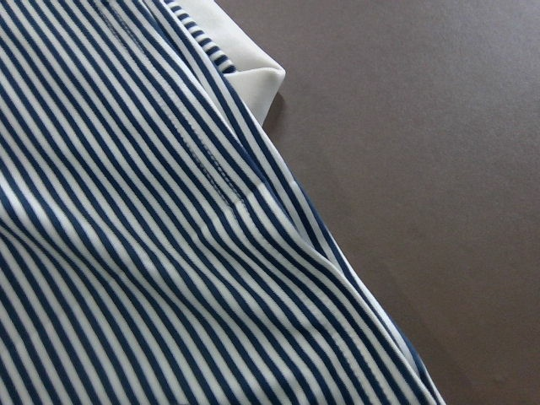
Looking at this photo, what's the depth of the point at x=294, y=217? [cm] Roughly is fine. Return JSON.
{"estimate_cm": 17}
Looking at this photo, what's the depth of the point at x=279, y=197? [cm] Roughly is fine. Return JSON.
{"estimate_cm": 17}
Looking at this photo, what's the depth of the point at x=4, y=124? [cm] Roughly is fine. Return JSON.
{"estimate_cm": 18}
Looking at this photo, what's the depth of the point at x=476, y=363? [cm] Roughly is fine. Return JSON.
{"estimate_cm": 17}
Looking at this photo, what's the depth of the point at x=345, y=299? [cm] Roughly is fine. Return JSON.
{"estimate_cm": 16}
